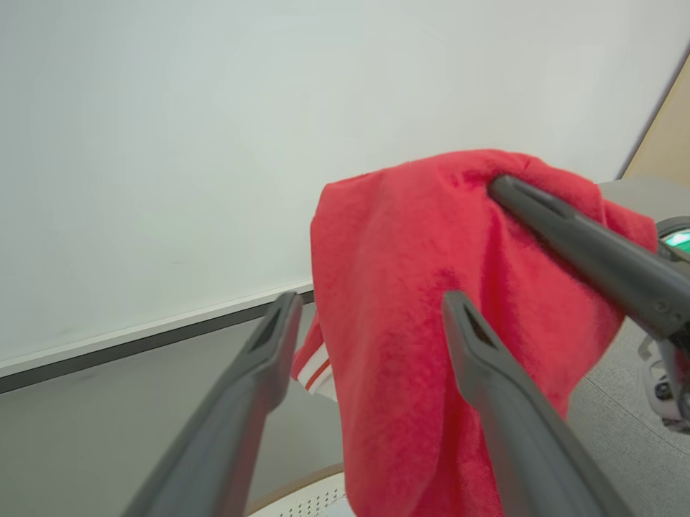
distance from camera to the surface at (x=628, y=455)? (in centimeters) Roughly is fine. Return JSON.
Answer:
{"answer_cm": 35}
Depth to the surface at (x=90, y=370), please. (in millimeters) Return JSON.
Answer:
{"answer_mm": 690}
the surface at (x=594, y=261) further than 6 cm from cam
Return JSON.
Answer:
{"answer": true}
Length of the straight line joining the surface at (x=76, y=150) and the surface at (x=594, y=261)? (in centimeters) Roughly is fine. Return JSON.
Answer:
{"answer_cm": 63}
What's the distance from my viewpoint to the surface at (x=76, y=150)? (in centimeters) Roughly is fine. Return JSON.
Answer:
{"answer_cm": 51}
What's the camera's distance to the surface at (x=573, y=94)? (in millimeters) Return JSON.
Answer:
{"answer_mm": 1021}
